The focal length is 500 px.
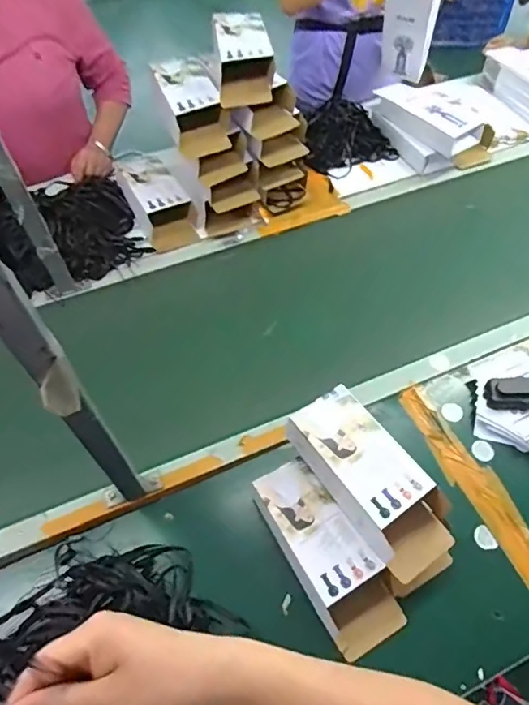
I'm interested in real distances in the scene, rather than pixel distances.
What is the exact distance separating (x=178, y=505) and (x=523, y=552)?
50.1cm

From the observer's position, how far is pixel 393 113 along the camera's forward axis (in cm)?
118.4

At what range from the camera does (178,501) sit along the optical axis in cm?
74.4

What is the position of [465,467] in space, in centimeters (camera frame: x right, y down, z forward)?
(30.9, 17.8, 74.3)

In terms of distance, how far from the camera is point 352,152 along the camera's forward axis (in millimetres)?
1193

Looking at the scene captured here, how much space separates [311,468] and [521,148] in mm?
1009

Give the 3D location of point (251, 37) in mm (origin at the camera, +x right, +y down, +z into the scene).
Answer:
(-21, -597, 990)

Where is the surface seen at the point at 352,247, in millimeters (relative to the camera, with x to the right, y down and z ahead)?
(188, -219, 1061)

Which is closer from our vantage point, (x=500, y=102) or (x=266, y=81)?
(x=266, y=81)

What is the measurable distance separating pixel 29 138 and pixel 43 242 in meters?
0.387

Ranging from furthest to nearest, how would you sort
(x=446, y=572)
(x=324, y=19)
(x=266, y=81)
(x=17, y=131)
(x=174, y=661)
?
(x=324, y=19) > (x=17, y=131) > (x=266, y=81) > (x=446, y=572) > (x=174, y=661)

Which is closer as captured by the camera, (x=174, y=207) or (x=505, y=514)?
(x=505, y=514)

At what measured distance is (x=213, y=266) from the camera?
3.314ft

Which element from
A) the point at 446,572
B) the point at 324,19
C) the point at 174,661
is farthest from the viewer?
the point at 324,19

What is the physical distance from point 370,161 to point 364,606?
0.983 metres

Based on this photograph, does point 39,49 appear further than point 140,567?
Yes

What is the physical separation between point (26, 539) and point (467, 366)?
29.01 inches

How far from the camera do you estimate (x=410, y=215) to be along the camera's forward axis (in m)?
1.124

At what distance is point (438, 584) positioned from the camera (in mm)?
682

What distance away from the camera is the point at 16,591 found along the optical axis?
67.5cm

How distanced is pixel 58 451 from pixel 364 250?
2.390ft

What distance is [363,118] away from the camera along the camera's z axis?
122.1 cm

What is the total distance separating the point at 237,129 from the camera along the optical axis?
3.260 ft
